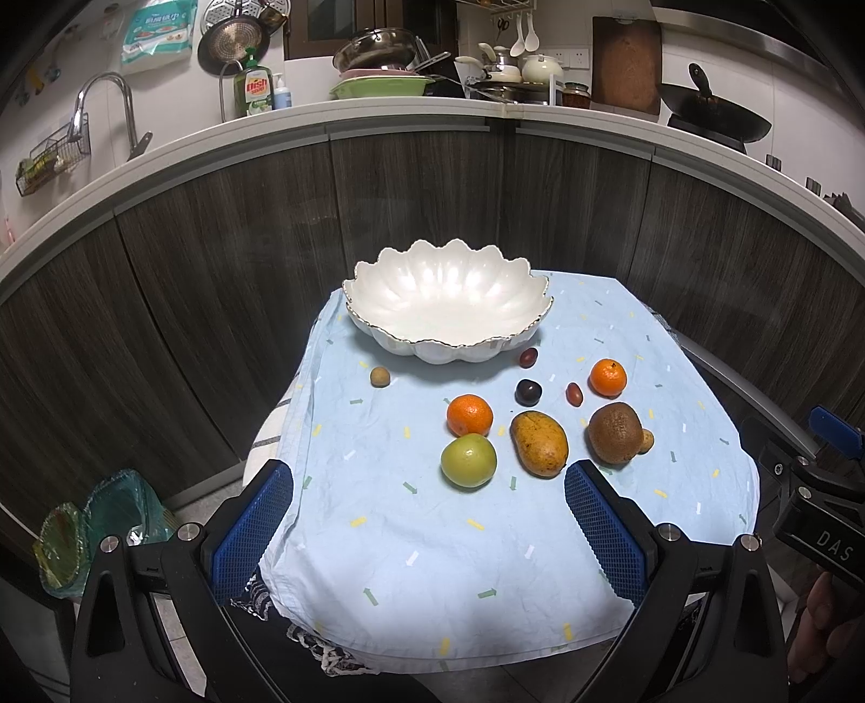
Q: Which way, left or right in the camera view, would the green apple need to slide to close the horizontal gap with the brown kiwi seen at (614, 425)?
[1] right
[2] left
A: 1
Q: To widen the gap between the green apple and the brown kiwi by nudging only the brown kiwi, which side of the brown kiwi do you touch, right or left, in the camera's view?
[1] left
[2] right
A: 1
